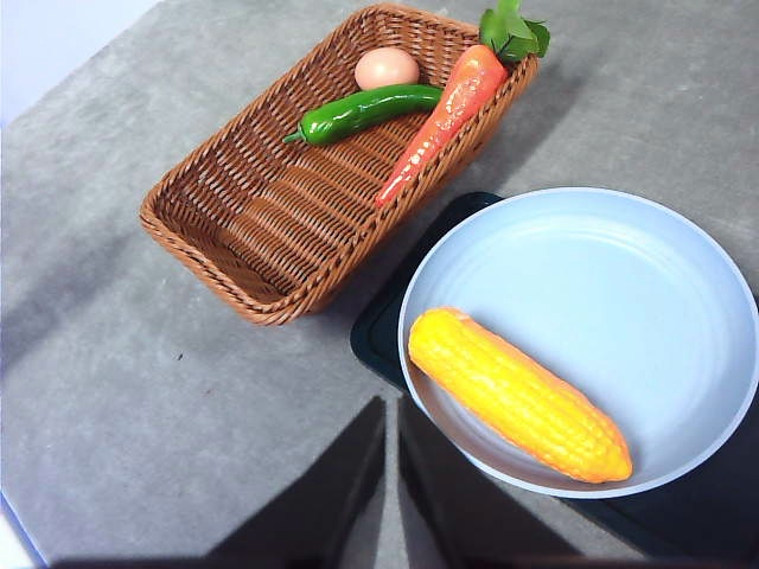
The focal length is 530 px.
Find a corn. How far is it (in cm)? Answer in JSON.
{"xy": [517, 394], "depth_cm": 27.9}
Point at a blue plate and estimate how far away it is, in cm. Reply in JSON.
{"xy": [664, 296], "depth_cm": 32.7}
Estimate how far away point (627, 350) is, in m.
0.317
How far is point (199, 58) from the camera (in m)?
0.628
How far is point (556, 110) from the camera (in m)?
0.440
